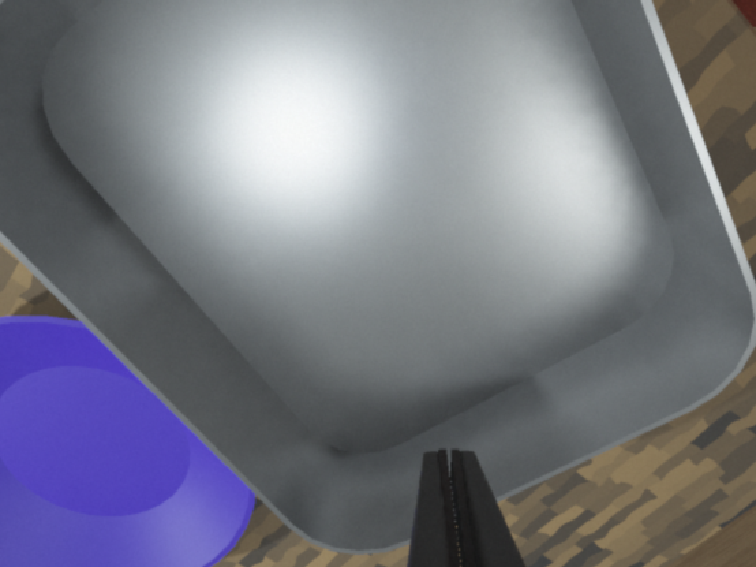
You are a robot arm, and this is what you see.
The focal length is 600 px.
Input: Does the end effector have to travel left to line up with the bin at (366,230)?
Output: yes
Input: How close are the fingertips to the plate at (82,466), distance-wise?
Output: The plate at (82,466) is 25.2 centimetres away.
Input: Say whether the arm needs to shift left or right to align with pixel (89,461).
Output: From what I can see, left.
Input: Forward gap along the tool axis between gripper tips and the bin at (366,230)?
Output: I'd say 14.2 centimetres.
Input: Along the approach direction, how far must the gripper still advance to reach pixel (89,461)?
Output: Estimated 13.6 centimetres.
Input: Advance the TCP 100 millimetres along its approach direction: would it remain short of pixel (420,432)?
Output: yes
